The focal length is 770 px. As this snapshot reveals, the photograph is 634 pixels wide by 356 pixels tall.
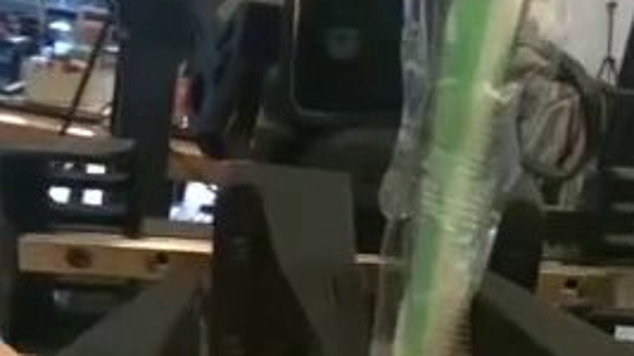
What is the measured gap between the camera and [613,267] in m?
0.194

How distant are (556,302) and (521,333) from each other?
0.366ft

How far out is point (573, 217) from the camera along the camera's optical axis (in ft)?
0.636

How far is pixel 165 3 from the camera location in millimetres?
495

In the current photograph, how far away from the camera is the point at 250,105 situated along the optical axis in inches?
11.60

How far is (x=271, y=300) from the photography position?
0.160 metres

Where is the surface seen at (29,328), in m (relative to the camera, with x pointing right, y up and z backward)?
(-0.073, -0.038, -0.191)

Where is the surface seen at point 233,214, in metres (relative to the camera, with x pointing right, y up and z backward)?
(-0.019, -0.008, -0.171)

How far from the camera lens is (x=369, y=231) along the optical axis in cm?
19.8

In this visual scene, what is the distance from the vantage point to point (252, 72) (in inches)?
11.36

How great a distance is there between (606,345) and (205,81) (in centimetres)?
25.0

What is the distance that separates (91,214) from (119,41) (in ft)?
1.179

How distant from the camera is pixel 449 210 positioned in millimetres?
90

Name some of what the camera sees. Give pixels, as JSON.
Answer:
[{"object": "toothbrush", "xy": [440, 93]}]

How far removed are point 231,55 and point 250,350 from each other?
150 mm
